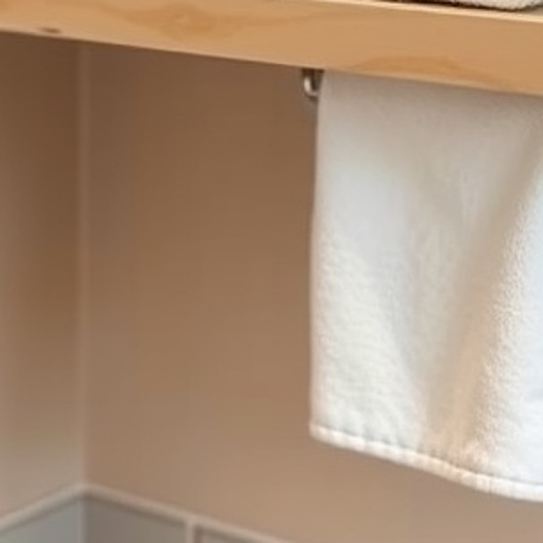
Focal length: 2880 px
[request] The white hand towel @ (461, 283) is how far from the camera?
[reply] Its depth is about 1.36 meters.
